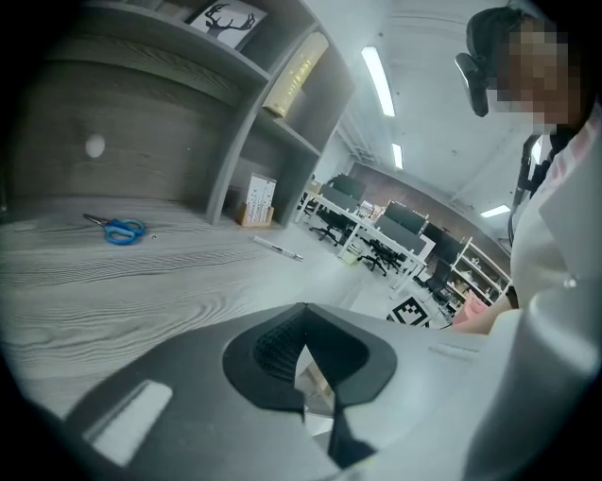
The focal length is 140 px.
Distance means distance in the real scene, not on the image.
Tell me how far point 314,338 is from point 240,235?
293 millimetres

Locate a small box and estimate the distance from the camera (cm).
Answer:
(253, 202), 37.6 cm

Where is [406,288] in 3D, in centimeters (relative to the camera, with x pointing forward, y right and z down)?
(263.2, 232.1, 108.4)

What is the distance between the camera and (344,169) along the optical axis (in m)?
4.762

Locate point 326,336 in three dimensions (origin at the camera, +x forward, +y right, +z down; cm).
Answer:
(8.2, 1.6, 6.2)

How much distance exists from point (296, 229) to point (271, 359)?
0.497 meters

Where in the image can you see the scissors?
[123, 231]

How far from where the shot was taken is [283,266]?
305mm

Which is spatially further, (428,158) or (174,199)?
(428,158)

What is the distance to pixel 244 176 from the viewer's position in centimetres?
41.5

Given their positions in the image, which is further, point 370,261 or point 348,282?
point 370,261

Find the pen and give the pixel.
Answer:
(276, 248)

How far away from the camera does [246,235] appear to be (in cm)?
33.9

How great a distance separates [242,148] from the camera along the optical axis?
0.357m

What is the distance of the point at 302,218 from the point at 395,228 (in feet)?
7.286

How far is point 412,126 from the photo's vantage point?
174.1 cm

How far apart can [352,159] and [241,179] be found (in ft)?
17.951

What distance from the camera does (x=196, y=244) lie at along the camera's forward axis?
22.8 centimetres

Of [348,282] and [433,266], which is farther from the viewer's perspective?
[433,266]

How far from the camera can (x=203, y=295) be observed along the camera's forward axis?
0.161 m
